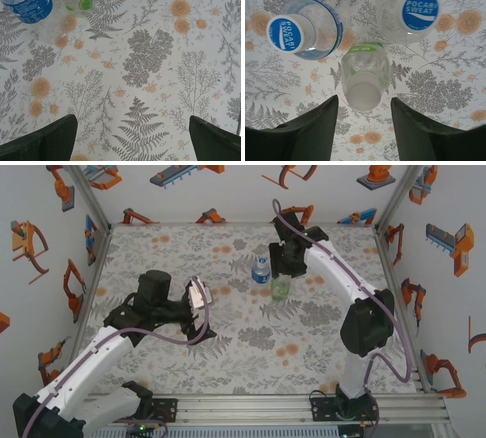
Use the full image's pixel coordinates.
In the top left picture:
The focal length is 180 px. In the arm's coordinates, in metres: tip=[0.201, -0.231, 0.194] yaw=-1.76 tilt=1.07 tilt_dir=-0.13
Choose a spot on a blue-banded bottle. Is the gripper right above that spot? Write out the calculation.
Blue-banded bottle: at (27, 2)
Going straight down, the gripper lands at: (143, 126)
Gap right in the image: about -0.167 m
Gap up in the image: about 0.180 m
Image right, in the arm's axes = (cos(yaw), sin(yaw)) = (cos(-1.76), sin(-1.76)) = (-0.188, -0.982)
Image up, in the arm's axes = (-sin(yaw), cos(yaw)) = (0.982, -0.188)
Move = gap right * image right + gap up * image up = -0.167 * (-0.188, -0.982) + 0.180 * (0.982, -0.188) = (0.208, 0.130) m
New position = tip + move = (0.201, -0.231) + (0.208, 0.130) = (0.409, -0.101) m
Distance to move = sqrt(0.208^2 + 0.130^2) = 0.245 m
Lined up (within 0.02 m)? 0.245 >= 0.02, so no
